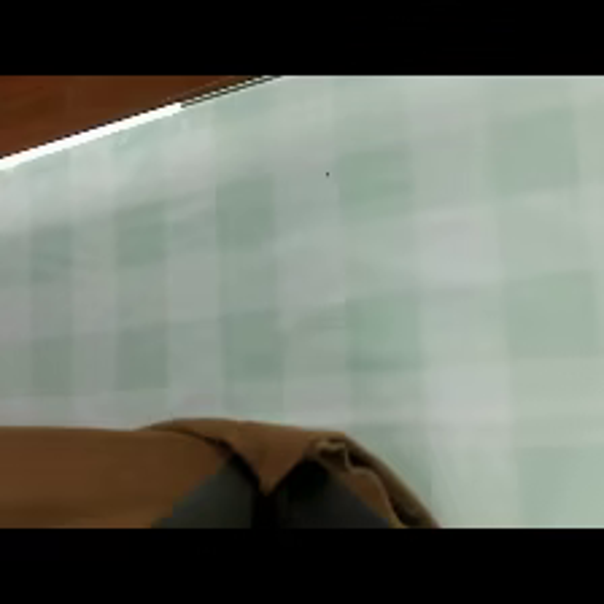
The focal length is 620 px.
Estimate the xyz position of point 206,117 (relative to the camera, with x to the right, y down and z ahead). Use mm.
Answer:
(-37, -144, 406)

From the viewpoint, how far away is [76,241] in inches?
17.40

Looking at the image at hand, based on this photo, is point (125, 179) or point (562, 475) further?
point (125, 179)

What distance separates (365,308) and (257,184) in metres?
0.11

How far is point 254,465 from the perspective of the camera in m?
0.17

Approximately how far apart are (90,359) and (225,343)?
0.10m

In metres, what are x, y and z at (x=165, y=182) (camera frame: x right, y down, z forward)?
(-0.065, -0.103, 0.414)

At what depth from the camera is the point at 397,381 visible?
0.33 meters

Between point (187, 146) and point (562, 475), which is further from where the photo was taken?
point (187, 146)

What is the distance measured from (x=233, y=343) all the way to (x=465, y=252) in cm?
14.4

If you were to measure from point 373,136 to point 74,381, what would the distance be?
0.25 meters

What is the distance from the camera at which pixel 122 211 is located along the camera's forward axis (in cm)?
42.7

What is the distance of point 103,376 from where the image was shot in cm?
41.6

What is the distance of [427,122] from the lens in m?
0.34

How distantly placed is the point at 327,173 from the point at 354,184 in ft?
0.06

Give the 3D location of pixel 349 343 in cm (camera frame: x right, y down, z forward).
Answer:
(4.9, 0.5, 34.6)

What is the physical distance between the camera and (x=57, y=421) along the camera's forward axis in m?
0.43

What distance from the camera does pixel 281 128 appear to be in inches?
14.93

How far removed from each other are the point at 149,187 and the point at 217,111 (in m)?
0.07

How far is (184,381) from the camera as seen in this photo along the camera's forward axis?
1.278ft
